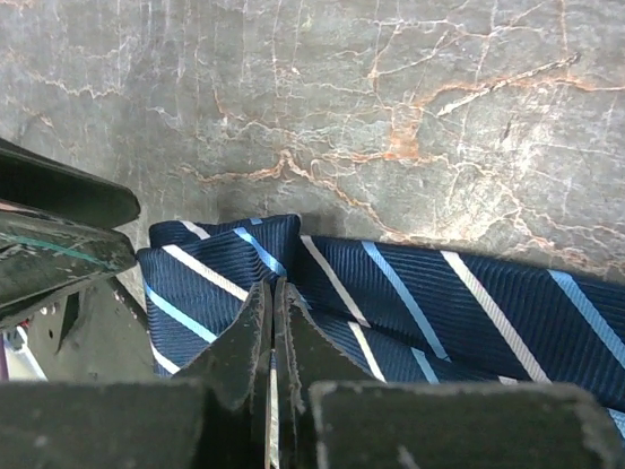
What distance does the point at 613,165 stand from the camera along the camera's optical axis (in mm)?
112

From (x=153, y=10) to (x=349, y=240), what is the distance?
14.0cm

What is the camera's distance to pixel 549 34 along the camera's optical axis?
0.383ft

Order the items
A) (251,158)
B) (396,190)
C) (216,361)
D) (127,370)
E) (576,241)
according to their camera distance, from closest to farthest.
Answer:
1. (216,361)
2. (576,241)
3. (396,190)
4. (251,158)
5. (127,370)

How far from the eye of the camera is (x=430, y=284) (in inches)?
5.36

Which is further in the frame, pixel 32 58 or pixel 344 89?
pixel 32 58

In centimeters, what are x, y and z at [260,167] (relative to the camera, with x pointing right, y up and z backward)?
(-1.9, 2.5, -18.0)

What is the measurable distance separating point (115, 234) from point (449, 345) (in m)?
0.113

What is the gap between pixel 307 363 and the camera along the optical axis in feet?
0.282

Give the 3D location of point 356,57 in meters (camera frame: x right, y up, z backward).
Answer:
(0.013, 0.054, -0.149)

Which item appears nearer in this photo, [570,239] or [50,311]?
[570,239]

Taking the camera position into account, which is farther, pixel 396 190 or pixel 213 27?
pixel 213 27

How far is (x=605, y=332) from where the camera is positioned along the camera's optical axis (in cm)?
11.3

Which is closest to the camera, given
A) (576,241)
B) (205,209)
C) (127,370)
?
(576,241)

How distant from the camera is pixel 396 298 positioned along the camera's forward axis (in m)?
0.141

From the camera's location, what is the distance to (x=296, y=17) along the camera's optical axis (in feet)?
0.530

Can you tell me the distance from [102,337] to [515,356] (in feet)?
0.739

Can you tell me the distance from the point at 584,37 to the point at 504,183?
36 mm

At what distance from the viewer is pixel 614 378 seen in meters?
0.112

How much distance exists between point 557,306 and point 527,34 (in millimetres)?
65

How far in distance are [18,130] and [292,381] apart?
32.2cm

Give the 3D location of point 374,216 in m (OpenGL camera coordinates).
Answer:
(0.019, 0.006, -0.152)

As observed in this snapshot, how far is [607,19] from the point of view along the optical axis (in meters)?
0.110
